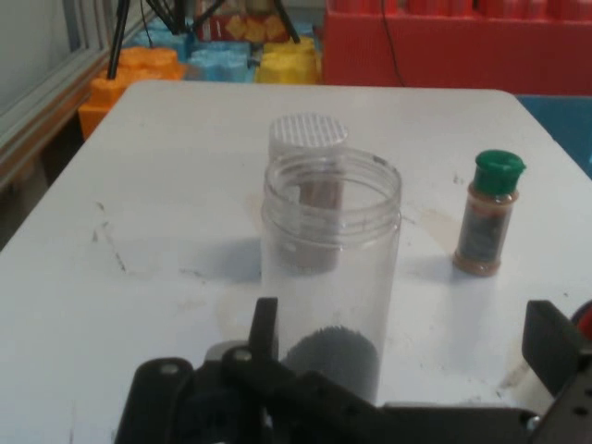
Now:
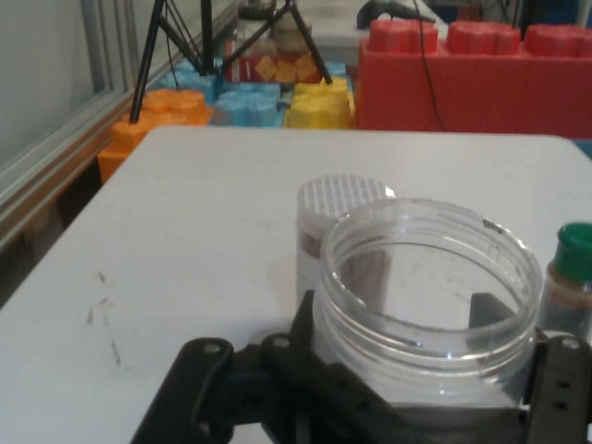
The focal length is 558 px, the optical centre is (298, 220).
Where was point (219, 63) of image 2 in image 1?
[190, 22]
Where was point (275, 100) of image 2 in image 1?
[245, 58]
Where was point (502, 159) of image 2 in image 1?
[450, 110]
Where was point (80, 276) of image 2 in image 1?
[81, 206]
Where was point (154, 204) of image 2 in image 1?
[140, 148]
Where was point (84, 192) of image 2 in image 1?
[65, 146]
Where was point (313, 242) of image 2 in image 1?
hidden
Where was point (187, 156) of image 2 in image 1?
[167, 107]
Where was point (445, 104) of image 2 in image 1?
[403, 62]
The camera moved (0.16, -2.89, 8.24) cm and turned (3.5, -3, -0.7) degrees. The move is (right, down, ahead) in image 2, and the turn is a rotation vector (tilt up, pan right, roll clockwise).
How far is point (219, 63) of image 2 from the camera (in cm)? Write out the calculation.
Match in image 1: (190, 22)
Lens distortion: small
With the camera's turn undone = (190, 22) rotated by (-3.5, 3, 0.7) degrees = (224, 60)
Disparity in x = 224 - 219 = 5 px, too small to triangulate
Estimated depth: about 111.6 cm
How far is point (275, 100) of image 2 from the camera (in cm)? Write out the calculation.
Match in image 1: (245, 58)
Lens distortion: small
With the camera's turn undone = (245, 58) rotated by (-3.5, 3, 0.7) degrees = (277, 94)
Disparity in y = 94 - 100 = -6 px, too small to triangulate
Estimated depth: about 107.6 cm
